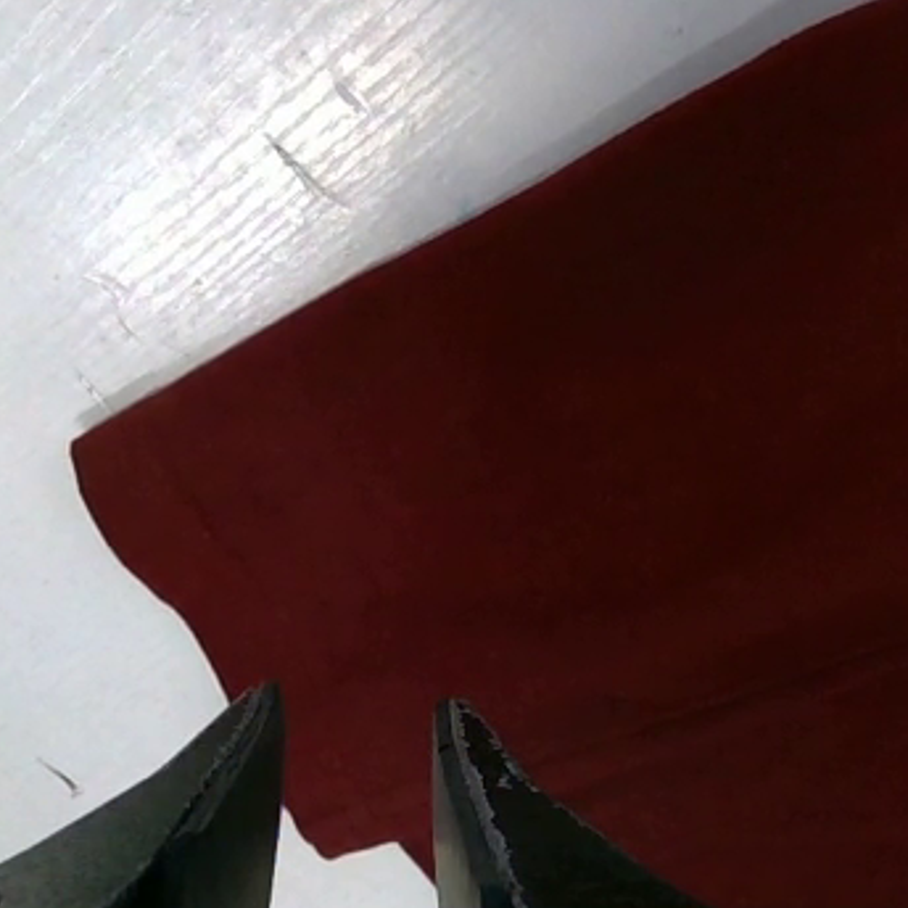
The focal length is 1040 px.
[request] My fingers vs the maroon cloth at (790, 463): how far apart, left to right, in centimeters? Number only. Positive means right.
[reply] 8.4
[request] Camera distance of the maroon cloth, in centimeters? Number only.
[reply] 20.8
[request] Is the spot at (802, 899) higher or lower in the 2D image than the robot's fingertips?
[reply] lower
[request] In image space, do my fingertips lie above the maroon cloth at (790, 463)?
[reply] no
